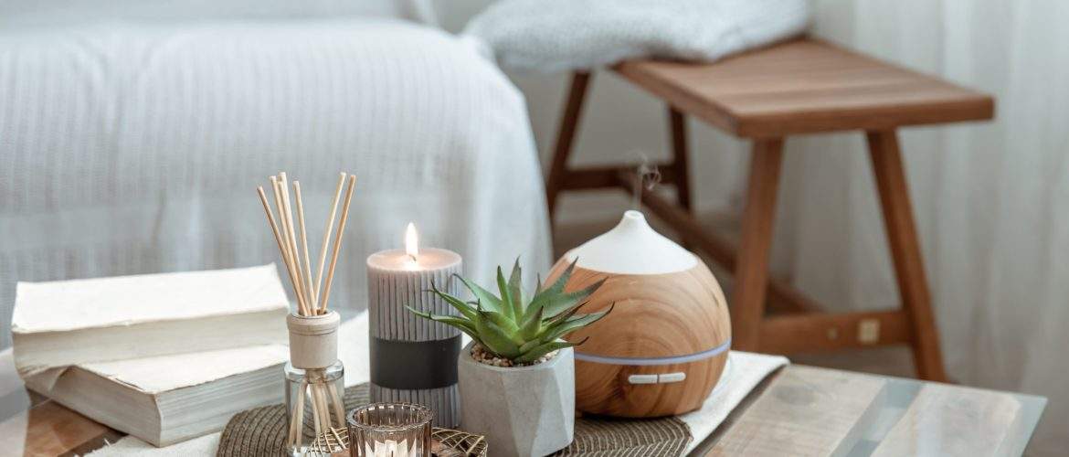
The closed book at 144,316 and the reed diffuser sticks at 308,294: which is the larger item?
The closed book.
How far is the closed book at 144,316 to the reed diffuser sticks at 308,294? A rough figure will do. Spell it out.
Seventeen centimetres.
